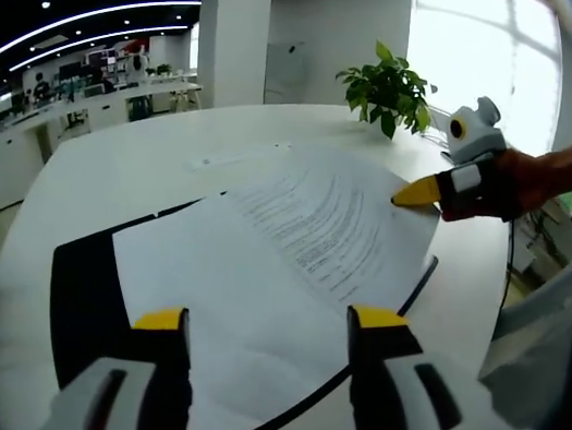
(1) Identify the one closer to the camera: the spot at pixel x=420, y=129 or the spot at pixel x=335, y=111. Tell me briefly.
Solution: The spot at pixel x=420, y=129 is closest.
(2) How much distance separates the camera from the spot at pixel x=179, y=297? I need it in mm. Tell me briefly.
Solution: Close to 208 millimeters.
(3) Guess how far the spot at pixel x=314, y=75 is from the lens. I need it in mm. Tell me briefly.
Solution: Depth: 2672 millimeters.
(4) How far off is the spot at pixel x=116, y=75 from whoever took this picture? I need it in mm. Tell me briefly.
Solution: Around 2986 millimeters.
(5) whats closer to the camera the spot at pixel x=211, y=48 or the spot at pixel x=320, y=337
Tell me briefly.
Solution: The spot at pixel x=320, y=337 is nearer the lens.
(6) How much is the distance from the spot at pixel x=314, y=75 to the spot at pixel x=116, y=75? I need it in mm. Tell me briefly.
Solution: Straight line: 3863 millimeters.
